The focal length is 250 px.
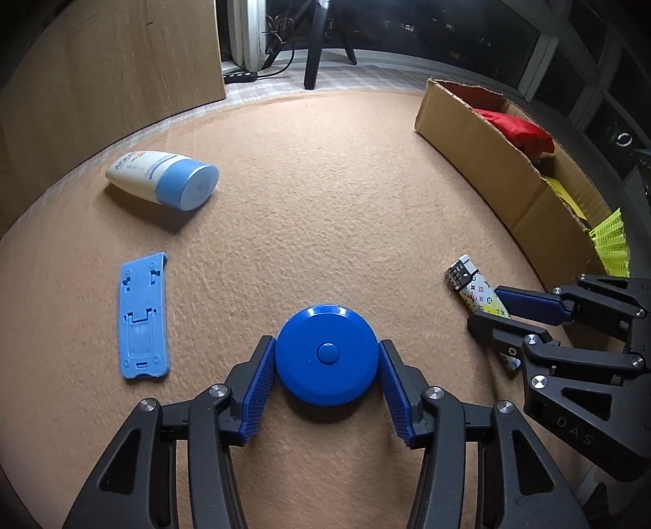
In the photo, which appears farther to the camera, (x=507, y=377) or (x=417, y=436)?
(x=507, y=377)

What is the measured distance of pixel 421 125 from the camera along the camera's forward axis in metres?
0.214

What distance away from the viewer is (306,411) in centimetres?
11.1

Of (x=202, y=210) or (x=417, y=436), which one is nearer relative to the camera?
(x=417, y=436)

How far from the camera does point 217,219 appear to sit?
157mm

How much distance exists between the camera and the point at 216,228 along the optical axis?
6.07 inches

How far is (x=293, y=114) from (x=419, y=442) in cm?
28.4

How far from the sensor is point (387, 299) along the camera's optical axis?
14.0 centimetres

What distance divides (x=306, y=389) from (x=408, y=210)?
0.455ft

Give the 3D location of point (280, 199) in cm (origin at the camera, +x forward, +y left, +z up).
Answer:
(16.8, 3.2, 5.4)

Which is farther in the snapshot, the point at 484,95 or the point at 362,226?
the point at 484,95

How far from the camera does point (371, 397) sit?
115 mm

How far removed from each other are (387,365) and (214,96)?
355 mm

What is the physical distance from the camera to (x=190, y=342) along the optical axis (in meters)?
0.120

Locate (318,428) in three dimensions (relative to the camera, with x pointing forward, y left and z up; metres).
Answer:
(0.107, 0.004, -0.075)

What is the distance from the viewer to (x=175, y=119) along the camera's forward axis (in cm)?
23.1

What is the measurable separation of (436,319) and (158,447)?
0.483ft
